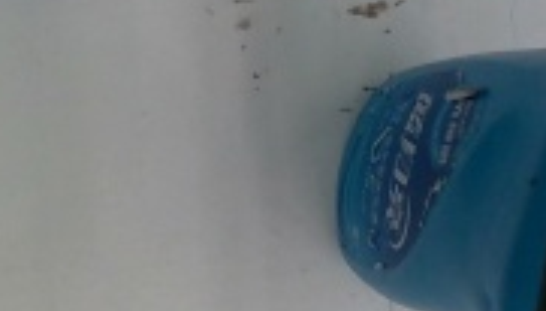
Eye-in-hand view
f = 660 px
Operator: What is the Euclidean distance between the spot at pixel (34, 80) and the bottle located at (475, 185)?
Robot: Approx. 7.4 inches.
Operator: How far is the bottle located at (475, 185) from me, looking through this camera?
Robot: Approx. 6.8 inches.
Operator: distance camera the spot at pixel (372, 104)
Robot: Approx. 11.0 inches.
